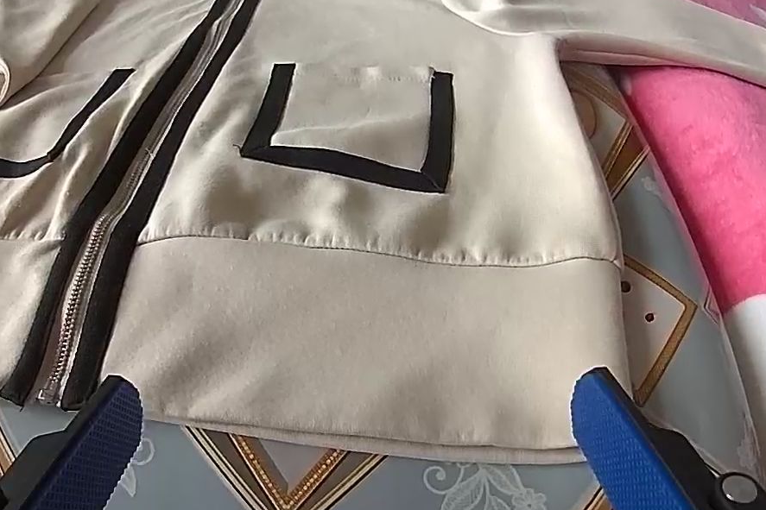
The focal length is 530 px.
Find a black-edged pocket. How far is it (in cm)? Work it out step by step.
Position in the image: (389, 115)
Edge pixels: (262, 103), (452, 134)
Apparent size = sqrt((452 - 262)^2 + (134 - 103)^2) = 193 px
Physical size ≈ 12.4 cm
Depth = focal length * physical size / apparent size = 530 * 12.4 / 193 = 34.1 cm
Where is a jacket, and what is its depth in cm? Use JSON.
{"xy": [283, 178], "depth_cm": 28.3}
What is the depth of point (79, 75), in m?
0.366
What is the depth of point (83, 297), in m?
0.224
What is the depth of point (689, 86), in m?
0.348
